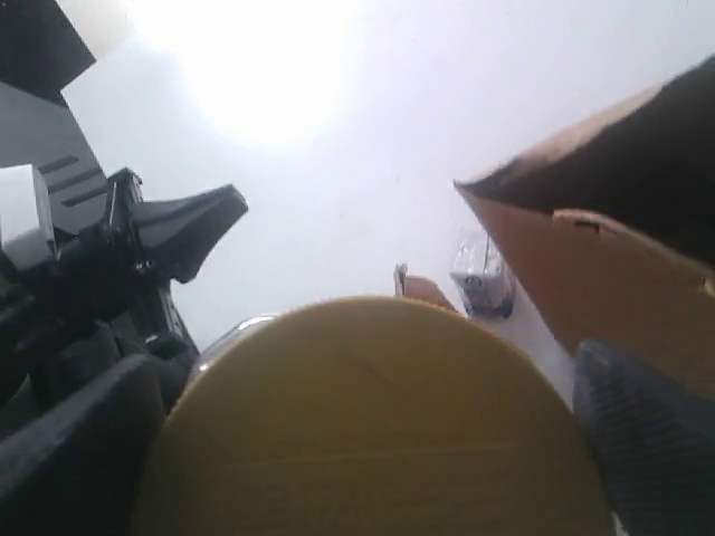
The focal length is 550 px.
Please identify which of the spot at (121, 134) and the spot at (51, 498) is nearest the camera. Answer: Weighing the spot at (121, 134) against the spot at (51, 498) for camera distance, the nearer is the spot at (51, 498).
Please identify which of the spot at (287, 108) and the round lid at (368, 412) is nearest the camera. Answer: Weighing the spot at (287, 108) against the round lid at (368, 412) for camera distance, the nearer is the round lid at (368, 412).
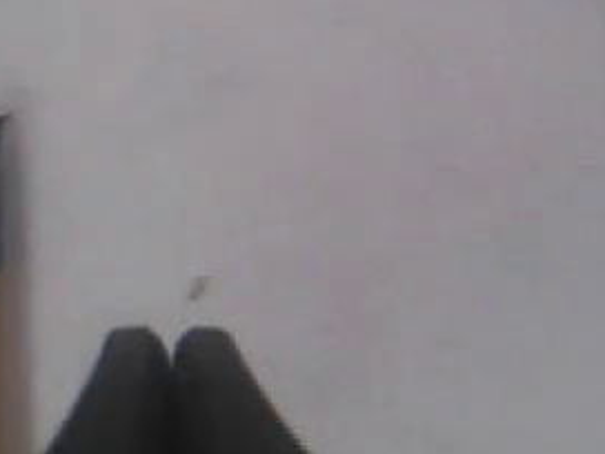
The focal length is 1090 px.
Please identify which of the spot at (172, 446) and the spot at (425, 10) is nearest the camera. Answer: Weighing the spot at (172, 446) against the spot at (425, 10) for camera distance, the nearer is the spot at (172, 446).
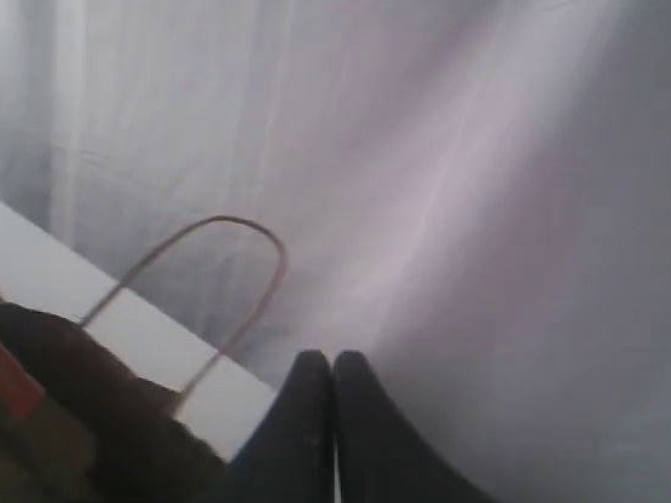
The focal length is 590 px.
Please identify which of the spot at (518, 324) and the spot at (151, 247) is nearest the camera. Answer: Weighing the spot at (518, 324) against the spot at (151, 247) for camera distance, the nearer is the spot at (518, 324).
